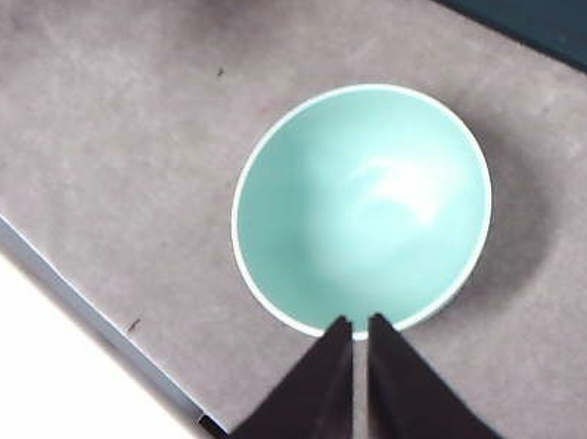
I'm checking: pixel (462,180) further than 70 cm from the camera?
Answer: No.
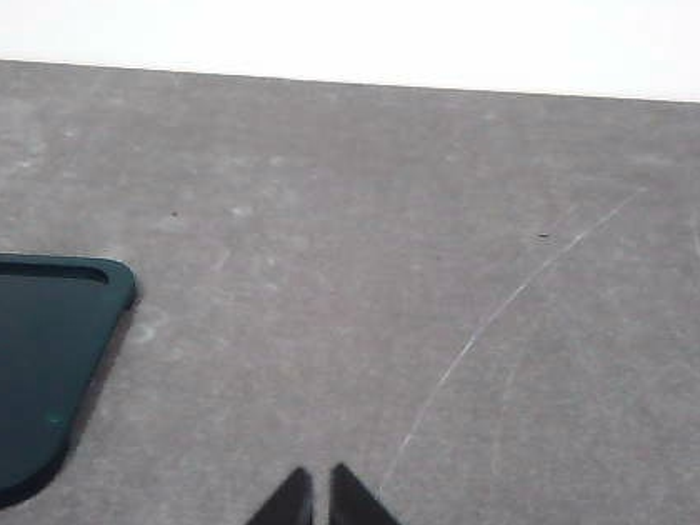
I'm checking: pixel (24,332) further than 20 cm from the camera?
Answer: Yes.
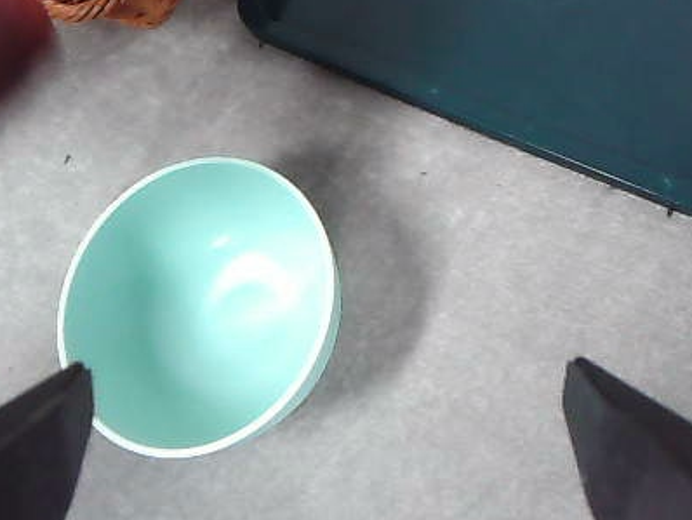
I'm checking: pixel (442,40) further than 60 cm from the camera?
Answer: No.
